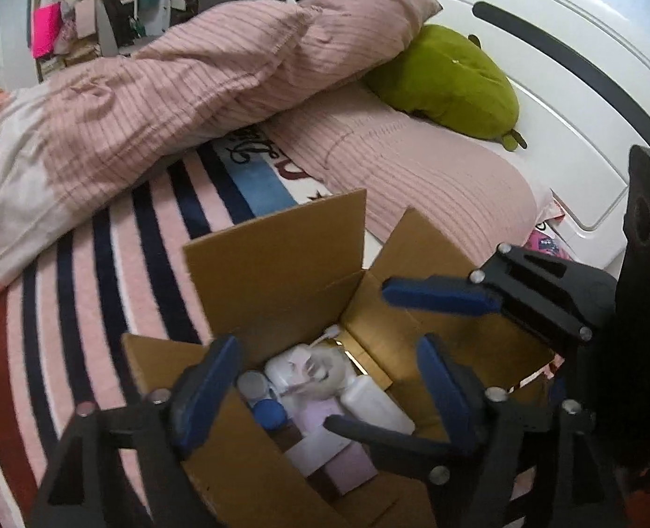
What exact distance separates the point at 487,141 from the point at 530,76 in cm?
22.0

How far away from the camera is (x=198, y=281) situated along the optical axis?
14.1 centimetres

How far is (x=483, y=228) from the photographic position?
0.329 m

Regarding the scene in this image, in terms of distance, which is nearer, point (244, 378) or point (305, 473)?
point (305, 473)

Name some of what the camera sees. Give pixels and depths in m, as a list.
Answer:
- open cardboard box (278, 271): 0.176 m
- tape dispenser (324, 372): 0.230 m
- striped bed (95, 281): 0.269 m

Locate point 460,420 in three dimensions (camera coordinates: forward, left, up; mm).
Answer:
(76, -44, -51)

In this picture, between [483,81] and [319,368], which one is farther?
[483,81]

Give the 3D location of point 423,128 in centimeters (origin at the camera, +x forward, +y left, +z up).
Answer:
(48.1, -18.6, 25.9)

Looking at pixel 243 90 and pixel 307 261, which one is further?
pixel 243 90

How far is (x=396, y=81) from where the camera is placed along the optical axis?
1.538 ft

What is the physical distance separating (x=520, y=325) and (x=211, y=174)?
0.445 meters

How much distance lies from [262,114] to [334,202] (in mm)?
337

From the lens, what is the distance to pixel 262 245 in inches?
6.26

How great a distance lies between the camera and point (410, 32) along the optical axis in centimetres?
38.9

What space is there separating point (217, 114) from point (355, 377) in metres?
0.397

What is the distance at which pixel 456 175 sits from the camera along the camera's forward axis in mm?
373

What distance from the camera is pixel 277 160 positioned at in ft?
1.513

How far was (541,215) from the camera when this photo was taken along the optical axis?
446 mm
